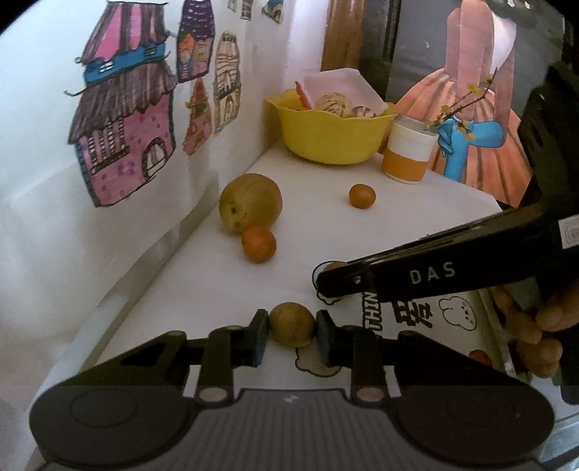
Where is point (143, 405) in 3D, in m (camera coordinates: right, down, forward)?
(-0.035, 0.037, 0.049)

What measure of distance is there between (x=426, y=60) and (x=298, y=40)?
386mm

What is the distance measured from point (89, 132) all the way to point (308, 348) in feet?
0.560

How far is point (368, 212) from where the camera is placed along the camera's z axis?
1.022 feet

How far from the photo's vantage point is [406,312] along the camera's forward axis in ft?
0.629

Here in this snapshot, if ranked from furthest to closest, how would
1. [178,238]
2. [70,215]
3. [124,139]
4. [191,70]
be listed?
1. [178,238]
2. [191,70]
3. [124,139]
4. [70,215]

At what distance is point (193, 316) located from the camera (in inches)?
6.52

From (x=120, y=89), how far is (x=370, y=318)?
0.212 m

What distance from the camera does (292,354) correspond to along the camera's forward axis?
0.506 feet

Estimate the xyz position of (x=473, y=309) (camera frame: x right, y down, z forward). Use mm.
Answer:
(165, 53, 198)

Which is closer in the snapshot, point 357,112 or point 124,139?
point 124,139

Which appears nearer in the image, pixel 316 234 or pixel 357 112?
pixel 316 234

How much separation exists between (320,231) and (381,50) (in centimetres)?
62.8

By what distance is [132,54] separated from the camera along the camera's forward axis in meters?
0.090

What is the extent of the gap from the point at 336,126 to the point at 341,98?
0.141 feet

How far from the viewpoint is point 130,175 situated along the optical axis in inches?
5.01

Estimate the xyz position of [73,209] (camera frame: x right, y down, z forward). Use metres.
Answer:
(-0.102, -0.019, 0.093)

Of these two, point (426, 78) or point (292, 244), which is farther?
point (426, 78)

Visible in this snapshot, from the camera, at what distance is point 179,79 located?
134 mm

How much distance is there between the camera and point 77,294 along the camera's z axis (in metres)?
0.098

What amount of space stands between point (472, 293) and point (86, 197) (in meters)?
0.306

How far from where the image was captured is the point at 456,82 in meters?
0.536

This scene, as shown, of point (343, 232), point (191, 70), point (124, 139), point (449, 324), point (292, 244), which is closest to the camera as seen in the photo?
point (124, 139)
